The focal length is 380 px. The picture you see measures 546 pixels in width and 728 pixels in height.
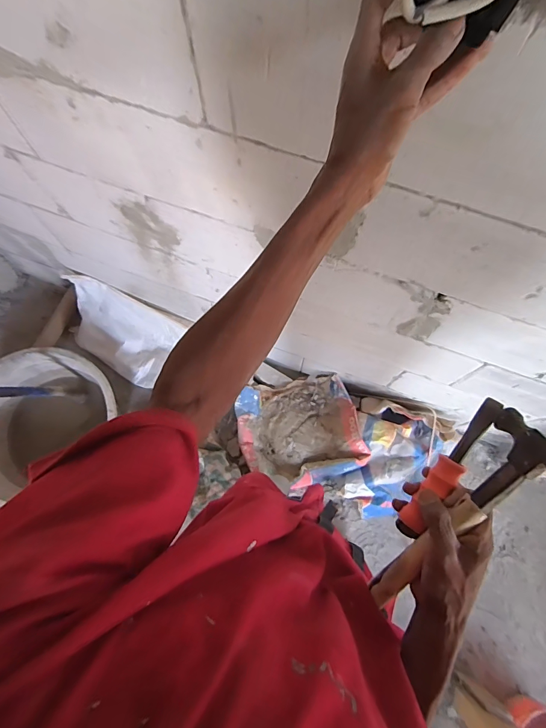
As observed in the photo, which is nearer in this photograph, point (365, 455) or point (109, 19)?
point (109, 19)

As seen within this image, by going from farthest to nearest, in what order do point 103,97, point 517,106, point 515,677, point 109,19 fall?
point 515,677 → point 103,97 → point 109,19 → point 517,106

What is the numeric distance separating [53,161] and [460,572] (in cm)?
97.0

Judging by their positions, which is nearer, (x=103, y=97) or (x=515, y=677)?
(x=103, y=97)

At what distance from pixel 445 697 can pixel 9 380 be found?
185.7 cm

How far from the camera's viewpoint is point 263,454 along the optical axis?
4.562 ft

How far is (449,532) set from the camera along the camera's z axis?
36.4 centimetres

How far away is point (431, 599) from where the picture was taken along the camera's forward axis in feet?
1.18

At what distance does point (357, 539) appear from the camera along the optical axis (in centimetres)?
134.9

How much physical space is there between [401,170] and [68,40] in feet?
1.50

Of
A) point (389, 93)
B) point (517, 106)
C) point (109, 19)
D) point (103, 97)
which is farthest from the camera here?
point (103, 97)

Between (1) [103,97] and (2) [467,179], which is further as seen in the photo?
(1) [103,97]

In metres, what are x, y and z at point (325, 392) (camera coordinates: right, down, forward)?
(0.203, 0.117, 1.428)

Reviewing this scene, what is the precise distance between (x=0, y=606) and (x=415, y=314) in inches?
30.80

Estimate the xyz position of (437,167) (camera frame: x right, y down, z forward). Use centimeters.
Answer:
(20.5, -24.0, 48.5)

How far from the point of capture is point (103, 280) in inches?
53.57

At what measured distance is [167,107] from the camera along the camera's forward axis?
1.825 feet

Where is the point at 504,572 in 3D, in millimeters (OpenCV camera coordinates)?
(866, 785, 1348)

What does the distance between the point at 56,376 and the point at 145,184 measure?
3.391 feet

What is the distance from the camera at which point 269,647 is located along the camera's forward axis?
22.7 cm

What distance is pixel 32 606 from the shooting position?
164 millimetres

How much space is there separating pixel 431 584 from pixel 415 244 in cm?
48.3

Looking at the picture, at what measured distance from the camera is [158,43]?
476 mm
